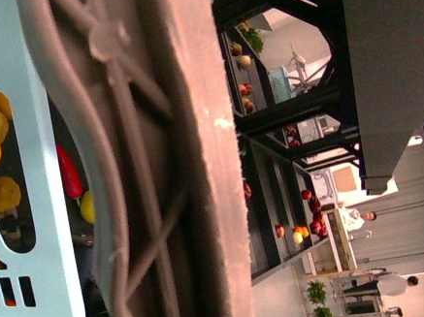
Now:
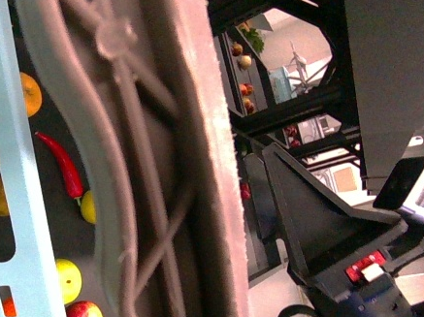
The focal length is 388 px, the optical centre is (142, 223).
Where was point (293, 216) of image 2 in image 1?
moved
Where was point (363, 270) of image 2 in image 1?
moved
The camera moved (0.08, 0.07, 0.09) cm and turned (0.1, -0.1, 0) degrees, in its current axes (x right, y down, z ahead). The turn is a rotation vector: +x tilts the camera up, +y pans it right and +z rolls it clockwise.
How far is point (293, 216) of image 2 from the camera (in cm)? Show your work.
Same point in image 1: it moved, so can't triangulate
Depth: about 21.0 cm
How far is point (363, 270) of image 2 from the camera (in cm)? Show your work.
Same point in image 1: it moved, so can't triangulate
Depth: about 20.0 cm
